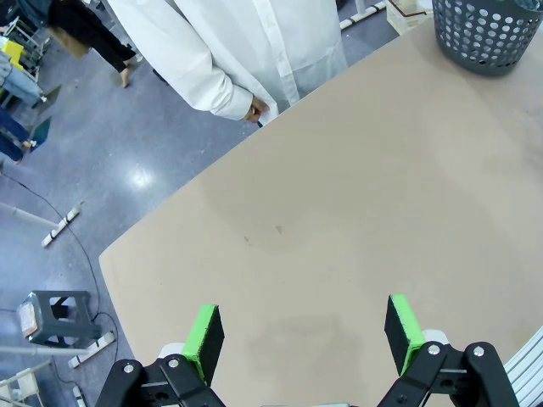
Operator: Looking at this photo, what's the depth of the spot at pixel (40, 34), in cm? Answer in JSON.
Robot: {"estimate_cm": 334.5}
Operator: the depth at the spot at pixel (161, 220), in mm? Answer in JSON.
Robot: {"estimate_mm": 575}
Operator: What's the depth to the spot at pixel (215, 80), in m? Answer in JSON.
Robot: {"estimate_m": 0.606}
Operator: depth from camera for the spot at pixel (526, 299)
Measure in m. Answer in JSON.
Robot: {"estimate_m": 0.342}
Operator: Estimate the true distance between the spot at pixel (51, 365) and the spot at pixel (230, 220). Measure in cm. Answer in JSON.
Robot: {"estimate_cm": 218.5}
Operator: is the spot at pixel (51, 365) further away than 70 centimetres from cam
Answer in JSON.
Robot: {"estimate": true}
